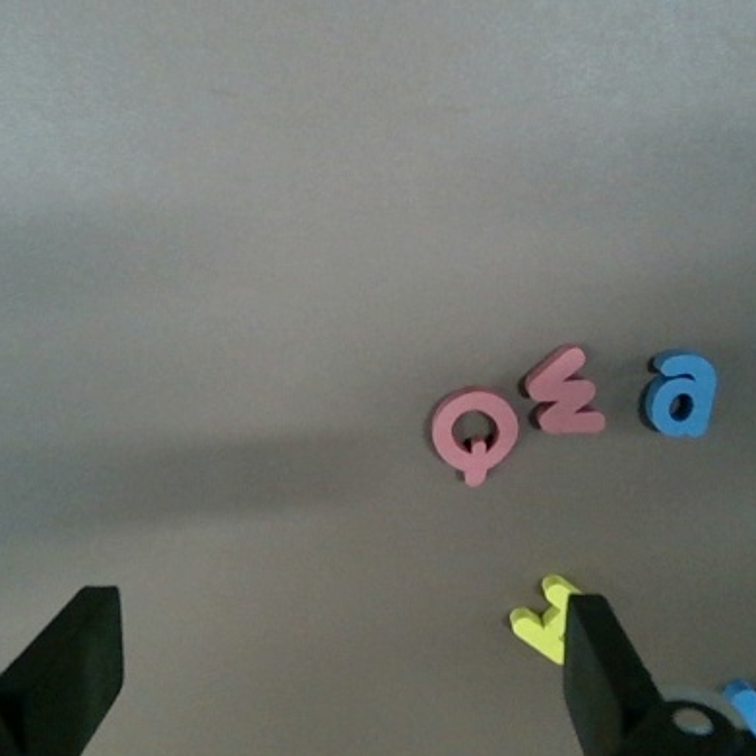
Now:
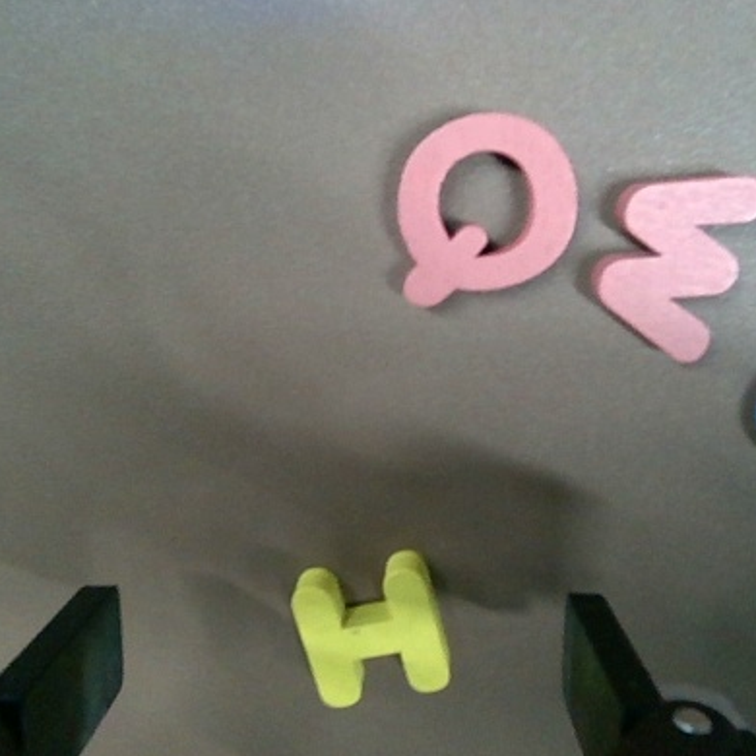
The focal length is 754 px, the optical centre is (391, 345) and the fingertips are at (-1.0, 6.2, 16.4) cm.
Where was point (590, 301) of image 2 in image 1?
[543, 435]
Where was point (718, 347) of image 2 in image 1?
[609, 415]
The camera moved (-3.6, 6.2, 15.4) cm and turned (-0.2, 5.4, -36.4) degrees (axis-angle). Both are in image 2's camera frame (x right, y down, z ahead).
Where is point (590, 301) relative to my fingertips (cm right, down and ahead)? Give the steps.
Same point in image 1: (543, 435)
Lens distortion: small
Corrected for the turn = (543, 435) rotated by (0.2, -5.4, 36.4) degrees = (394, 482)
Parallax in x = 394 - 590 = -196 px
Pixels from centre = 394 - 391 = 3 px
Depth = (focal length × move right - pixels from centre × move ahead) / parallax = (754 × (-3.6) - 3 × 15.4) / (-196) = (-2714.4 - 46.2) / (-196) = -2760.6 / (-196) = 14.1 cm
Right of the camera = (x - centre x) × depth / focal length = (590 - 391) × 14.1 / 754 = 3.7 cm
Down from the camera = (y - centre y) × depth / focal length = (301 - 345) × 14.1 / 754 = -0.8 cm
From the fingertips = (right, down, depth) - fingertips = (3.7, -0.8, 14.1) - (-1.0, 6.2, 16.4) = (4.7, -7.0, -2.3) cm
Would the fingertips close on that exact spot? no
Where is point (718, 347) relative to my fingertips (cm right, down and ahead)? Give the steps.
Same point in image 1: (609, 415)
Lens distortion: small
Corrected for the turn = (609, 415) rotated by (0.2, -5.4, 36.4) degrees = (457, 503)
Parallax in x = 457 - 718 = -261 px
Pixels from centre = 457 - 391 = 66 px
Depth = (focal length × move right - pixels from centre × move ahead) / parallax = (754 × (-3.6) - 66 × 15.4) / (-261) = (-2714.4 - 1016.4) / (-261) = -3730.8 / (-261) = 14.3 cm
Right of the camera = (x - centre x) × depth / focal length = (718 - 391) × 14.3 / 754 = 6.2 cm
Down from the camera = (y - centre y) × depth / focal length = (347 - 345) × 14.3 / 754 = 0.0 cm
From the fingertips = (right, down, depth) - fingertips = (6.2, 0.0, 14.3) - (-1.0, 6.2, 16.4) = (7.2, -6.2, -2.1) cm
Would the fingertips close on that exact spot? no
